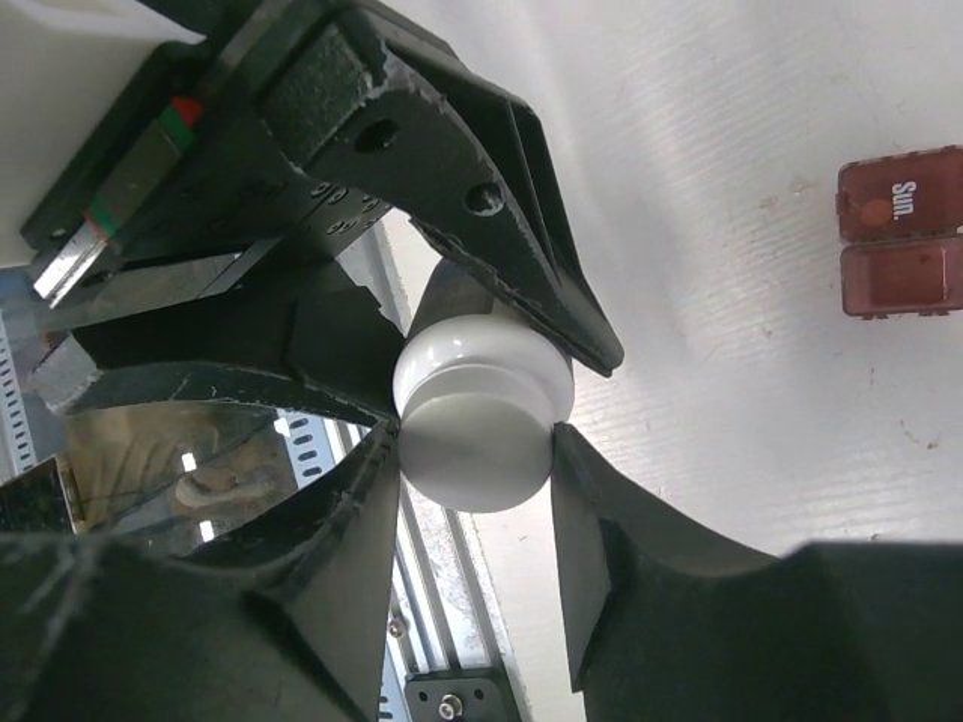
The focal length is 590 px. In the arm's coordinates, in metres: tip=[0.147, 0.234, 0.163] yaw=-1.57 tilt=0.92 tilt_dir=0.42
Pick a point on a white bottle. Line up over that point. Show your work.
White bottle: at (483, 384)
Spot straight below the gripper: (478, 434)
Offset right in the image ≈ 0.007 m
Offset up in the image ≈ 0.014 m
Image right, in the arm's axes = (cos(yaw), sin(yaw)) = (cos(-1.57), sin(-1.57)) = (0.001, -1.000)
Image up, in the arm's axes = (-sin(yaw), cos(yaw)) = (1.000, 0.001)
Move = offset right × image right + offset up × image up = 0.007 × (0.001, -1.000) + 0.014 × (1.000, 0.001) = (0.014, -0.007) m
Goal = tip + move = (0.147, 0.234) + (0.014, -0.007) = (0.161, 0.227) m
Distance to move = √(0.014² + (-0.007)²) = 0.016 m
Already lined up (within 0.02 m)? 0.016 < 0.02, so yes
